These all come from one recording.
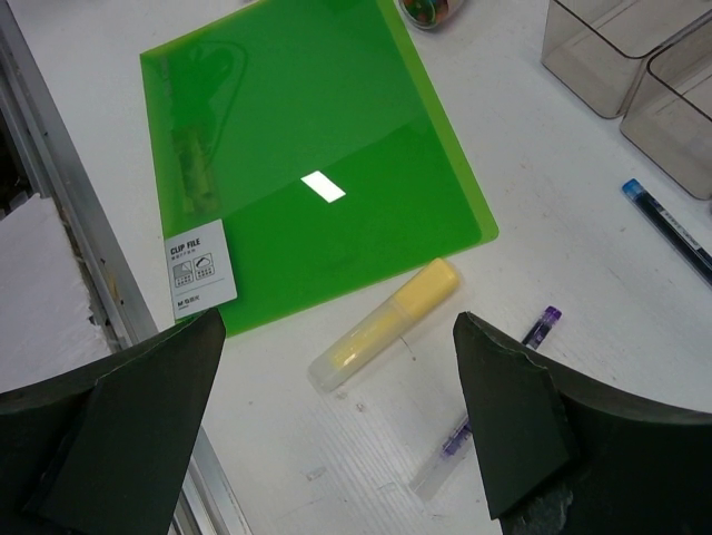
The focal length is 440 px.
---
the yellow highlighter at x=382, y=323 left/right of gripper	right
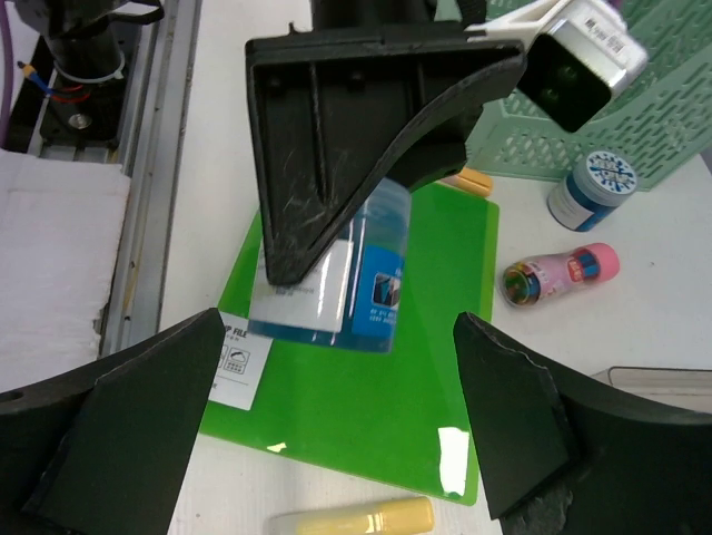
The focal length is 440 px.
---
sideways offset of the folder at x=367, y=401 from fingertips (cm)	1.5 right
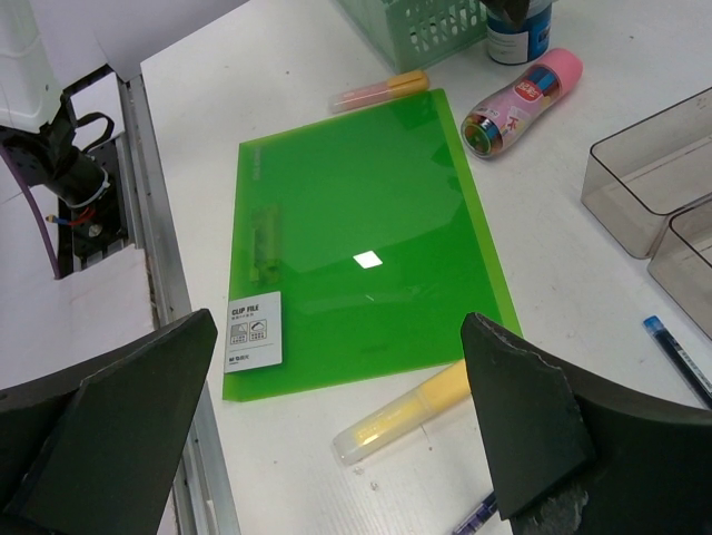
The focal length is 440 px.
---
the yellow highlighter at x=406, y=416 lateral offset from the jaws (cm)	4.2 right
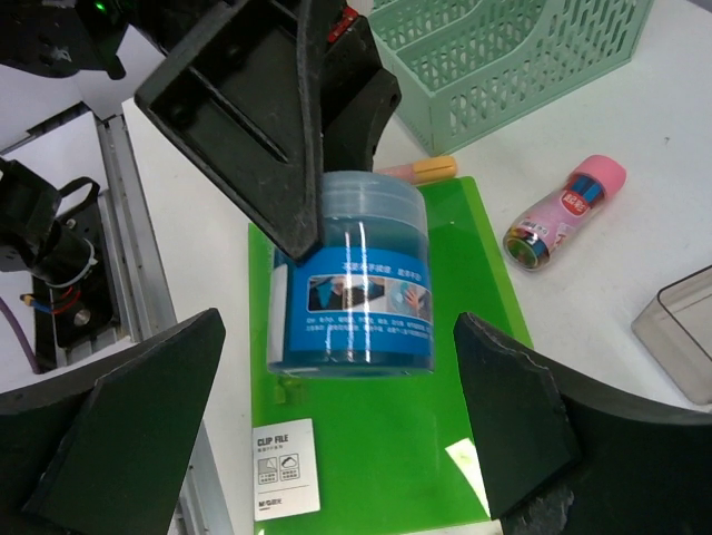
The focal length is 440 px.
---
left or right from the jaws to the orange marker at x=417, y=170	right
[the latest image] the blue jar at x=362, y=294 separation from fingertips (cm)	1.4
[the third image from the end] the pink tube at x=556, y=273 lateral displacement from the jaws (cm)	19.7 right
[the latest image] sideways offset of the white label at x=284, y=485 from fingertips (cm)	5.1 left
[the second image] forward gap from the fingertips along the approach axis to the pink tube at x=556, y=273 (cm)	18.3
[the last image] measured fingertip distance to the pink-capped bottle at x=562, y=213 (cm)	29.8
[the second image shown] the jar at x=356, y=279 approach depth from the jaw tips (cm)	2.3
